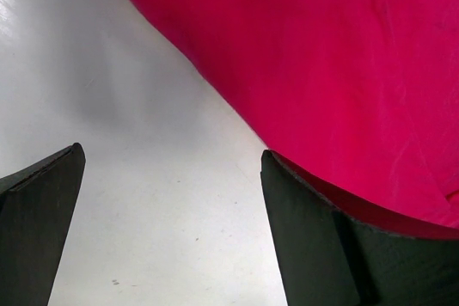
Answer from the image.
L/R offset from the gripper to the red cloth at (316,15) (cm) = right 8.6
remaining gripper advance to the red cloth (cm) = 9.8
